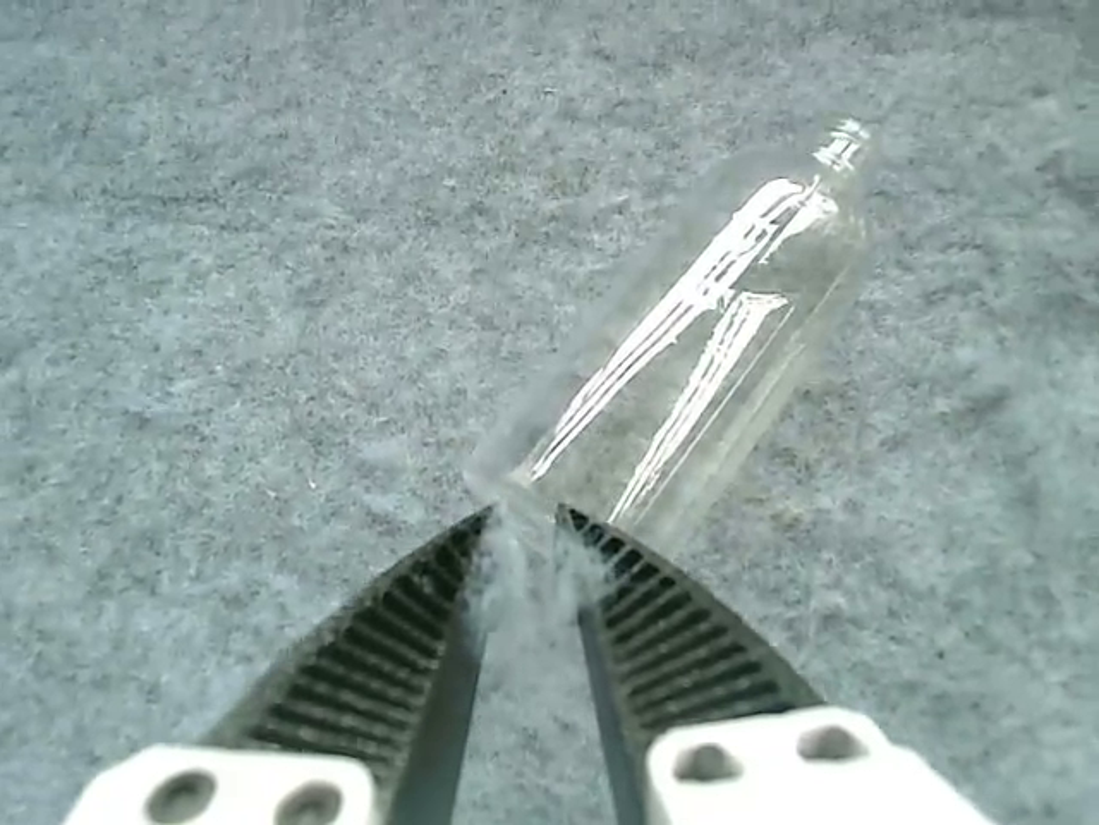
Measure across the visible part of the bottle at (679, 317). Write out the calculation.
Actual size ≈ 5.1 cm
Edge pixels: (614, 268), (785, 397)
Size in the image = √((785 − 614)² + (397 − 268)²) = 214 px
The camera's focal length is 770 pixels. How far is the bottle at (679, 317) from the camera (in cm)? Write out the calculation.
Depth = focal length × actual size ÷ size in the image = 770 × 5.1 ÷ 214 = 18.4 cm
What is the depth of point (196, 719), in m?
0.157
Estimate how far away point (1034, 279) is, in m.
0.178
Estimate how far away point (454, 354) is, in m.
0.183
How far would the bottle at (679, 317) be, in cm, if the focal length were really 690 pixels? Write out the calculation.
Depth = focal length × actual size ÷ size in the image = 690 × 5.1 ÷ 214 = 16.4 cm
